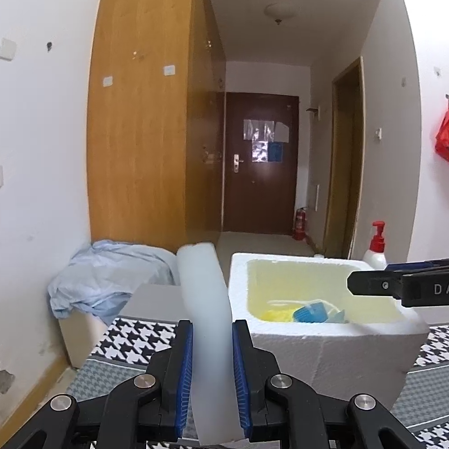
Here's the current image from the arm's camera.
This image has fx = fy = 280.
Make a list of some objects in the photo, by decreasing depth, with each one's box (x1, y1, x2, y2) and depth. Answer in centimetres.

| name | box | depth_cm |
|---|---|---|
| red fire extinguisher | [293, 208, 306, 240] | 374.0 |
| brown door | [223, 93, 299, 234] | 365.0 |
| white paper sheet | [272, 122, 290, 143] | 353.5 |
| brown door | [323, 61, 364, 258] | 251.0 |
| light blue cloth | [48, 240, 179, 325] | 120.5 |
| white foam box | [58, 310, 107, 368] | 116.2 |
| white foam box | [228, 253, 429, 409] | 18.1 |

